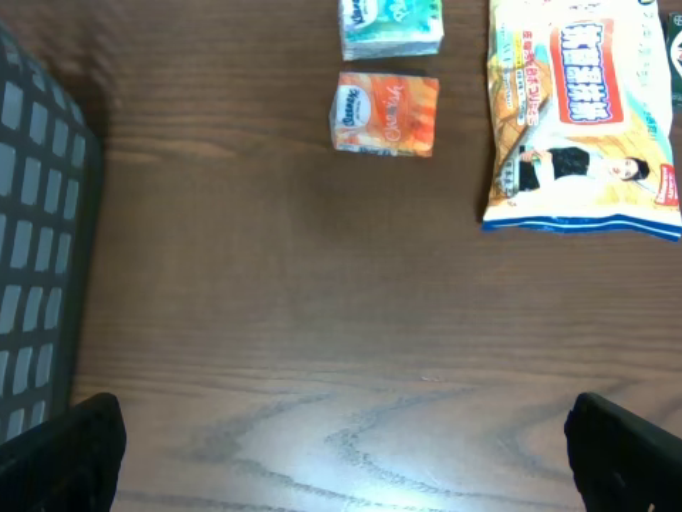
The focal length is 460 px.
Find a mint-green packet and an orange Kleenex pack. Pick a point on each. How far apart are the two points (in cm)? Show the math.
Mint-green packet: pixel (388, 27), depth ≈ 33.0 cm
Orange Kleenex pack: pixel (385, 104), depth ≈ 32.6 cm
Difference in the image plane ≈ 5.7 cm
Depth difference = 33.0 − 32.6 = 0.4 cm
Total distance = √(difference in the image plane² + depth difference²) = √(5.7² + 0.4²) = 5.7 cm
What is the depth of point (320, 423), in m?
0.329
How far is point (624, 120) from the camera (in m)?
0.304
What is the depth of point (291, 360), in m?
0.335
